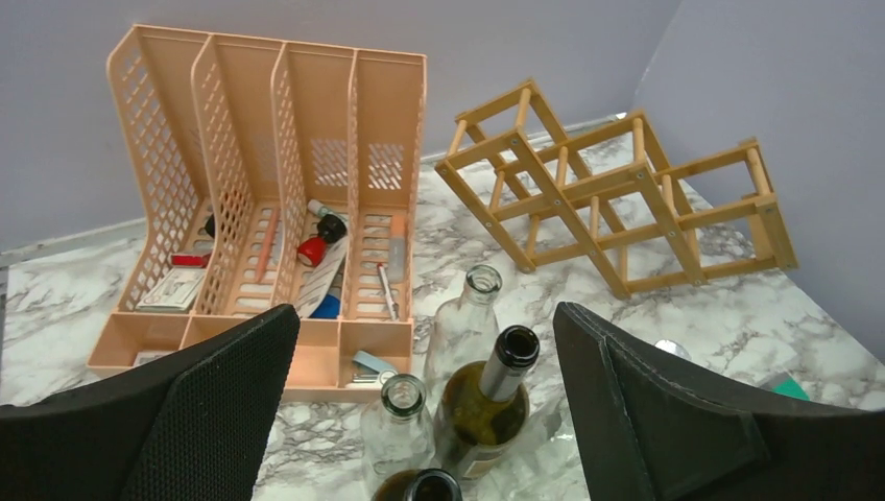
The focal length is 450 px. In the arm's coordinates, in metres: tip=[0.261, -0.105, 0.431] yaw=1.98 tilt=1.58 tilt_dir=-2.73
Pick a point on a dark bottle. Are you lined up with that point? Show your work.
Dark bottle: pixel (434, 480)
Where the gripper would land, going straight down: (392, 486)
Offset right in the image ≈ 0.019 m
Offset up in the image ≈ -0.018 m
Image right, in the arm's axes = (cos(yaw), sin(yaw)) = (cos(1.98), sin(1.98)) = (-0.398, 0.917)
Image up, in the arm's axes = (-sin(yaw), cos(yaw)) = (-0.917, -0.398)
Move = offset right * image right + offset up * image up = 0.019 * (-0.398, 0.917) + (-0.018) * (-0.917, -0.398) = (0.009, 0.025) m
New position = tip + move = (0.261, -0.105) + (0.009, 0.025) = (0.270, -0.080) m
Distance to move = sqrt(0.009^2 + 0.025^2) = 0.027 m
Lined up (within 0.02 m)? 0.027 >= 0.02, so no
